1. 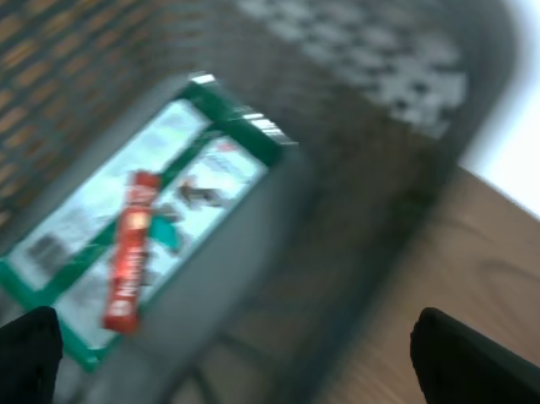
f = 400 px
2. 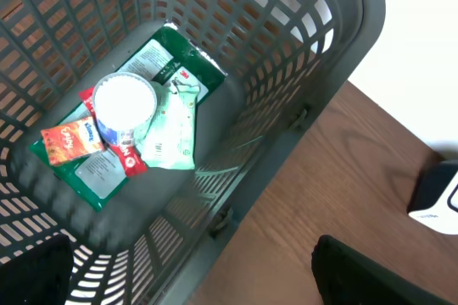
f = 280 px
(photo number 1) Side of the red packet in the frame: left.
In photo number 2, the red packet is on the left.
